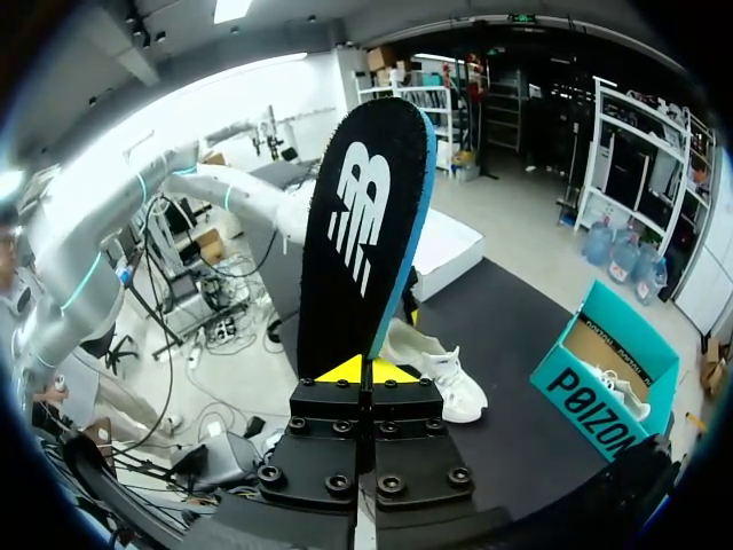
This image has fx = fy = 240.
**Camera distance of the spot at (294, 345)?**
61.8 cm

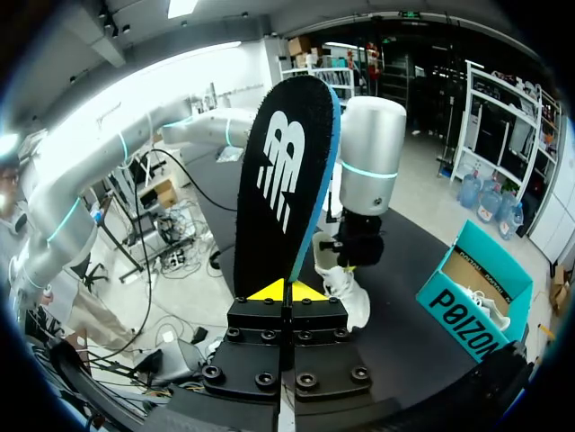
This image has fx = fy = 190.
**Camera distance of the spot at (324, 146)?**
9.1 cm

